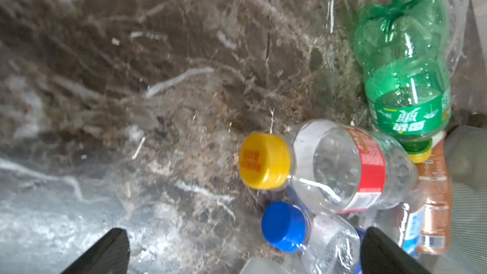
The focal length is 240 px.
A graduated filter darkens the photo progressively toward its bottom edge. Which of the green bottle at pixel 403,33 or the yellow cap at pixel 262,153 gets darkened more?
the yellow cap

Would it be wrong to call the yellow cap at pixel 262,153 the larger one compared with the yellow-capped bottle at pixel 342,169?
yes

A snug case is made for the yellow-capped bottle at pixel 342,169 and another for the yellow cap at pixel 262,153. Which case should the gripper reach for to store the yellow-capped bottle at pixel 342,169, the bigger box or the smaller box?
the bigger box

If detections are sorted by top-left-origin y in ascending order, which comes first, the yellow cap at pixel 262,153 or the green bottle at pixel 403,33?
the green bottle

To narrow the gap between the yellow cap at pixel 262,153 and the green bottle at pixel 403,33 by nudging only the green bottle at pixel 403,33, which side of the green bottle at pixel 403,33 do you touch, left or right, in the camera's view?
right

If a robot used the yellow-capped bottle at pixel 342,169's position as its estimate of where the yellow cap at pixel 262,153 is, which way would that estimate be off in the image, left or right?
right

